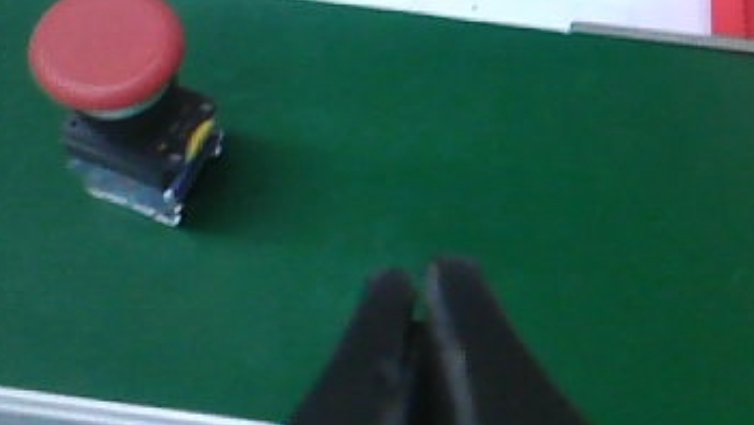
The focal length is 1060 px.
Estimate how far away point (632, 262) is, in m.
0.323
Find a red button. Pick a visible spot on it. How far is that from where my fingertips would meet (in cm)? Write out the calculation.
Where the fingertips would meet: at (440, 350), depth ≈ 11.7 cm
Red button: at (106, 50), depth ≈ 27.0 cm
Ahead = object depth − fingertip depth = 27.0 − 11.7 = 15.3 cm
Right of the fingertips ≈ -8.1 cm
Down from the fingertips ≈ -3.4 cm
Total distance = √(ahead² + right² + down²) = √(15.3² + (-8.1)² + (-3.4)²) = 17.6 cm
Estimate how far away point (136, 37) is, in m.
0.272
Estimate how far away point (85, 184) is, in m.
0.327
